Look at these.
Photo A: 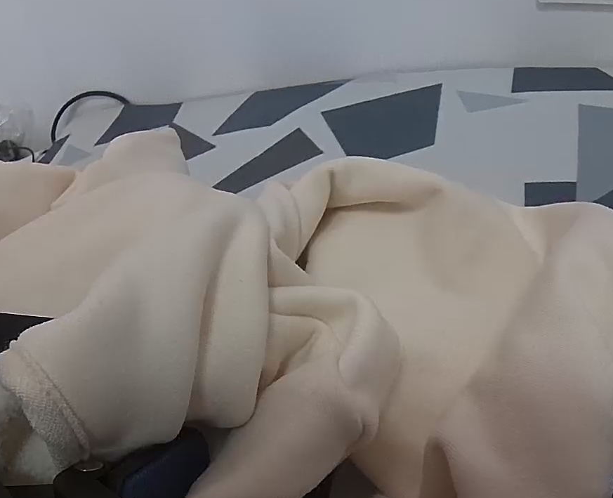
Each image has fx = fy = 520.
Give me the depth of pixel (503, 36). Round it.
~44 cm.
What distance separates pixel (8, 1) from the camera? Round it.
~58 cm.
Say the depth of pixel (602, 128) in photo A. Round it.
~32 cm.
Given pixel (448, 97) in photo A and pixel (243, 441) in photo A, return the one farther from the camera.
Pixel (448, 97) in photo A.
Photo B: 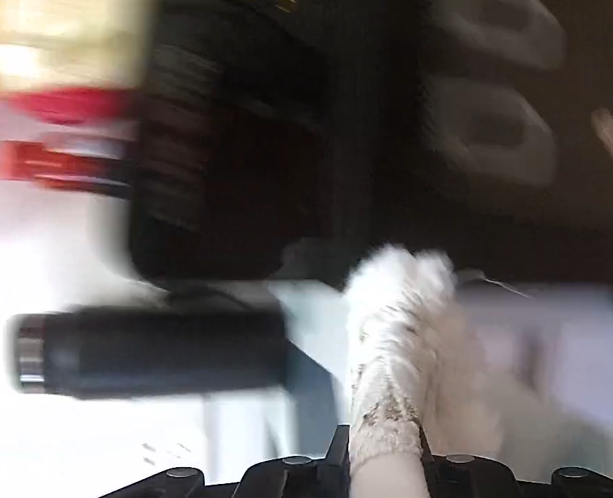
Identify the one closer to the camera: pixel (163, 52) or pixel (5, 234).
Pixel (163, 52).
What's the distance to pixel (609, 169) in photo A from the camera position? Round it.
~27 cm.
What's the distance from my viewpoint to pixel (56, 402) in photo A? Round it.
~8 cm.
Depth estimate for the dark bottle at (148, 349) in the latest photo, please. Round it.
~41 cm.
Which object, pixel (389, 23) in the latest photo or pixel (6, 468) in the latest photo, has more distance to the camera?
Pixel (6, 468) in the latest photo.
